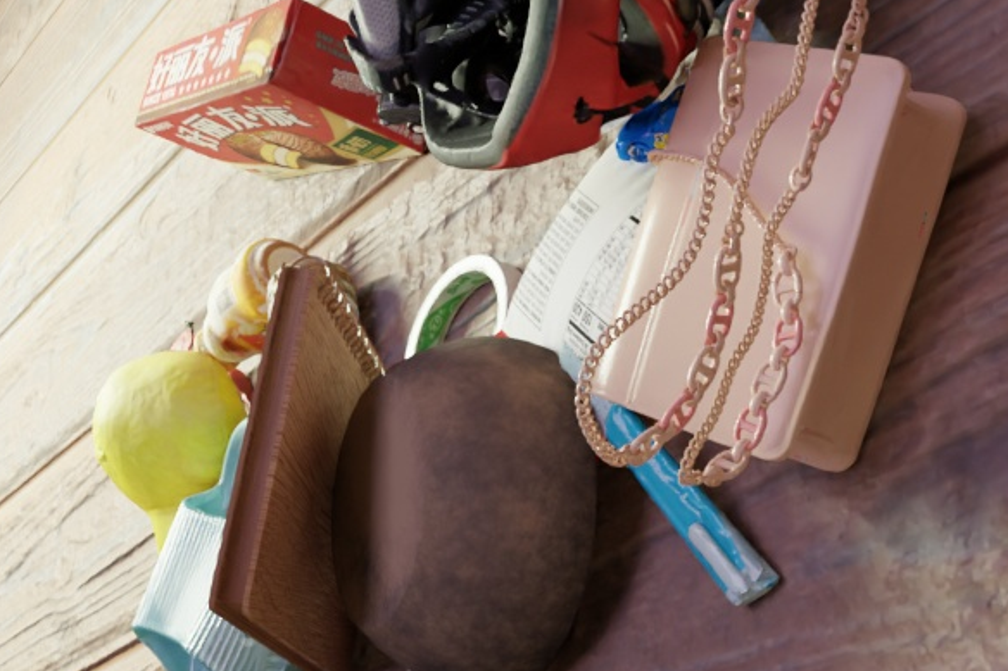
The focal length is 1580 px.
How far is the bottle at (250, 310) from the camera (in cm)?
104.2
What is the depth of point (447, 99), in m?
0.878
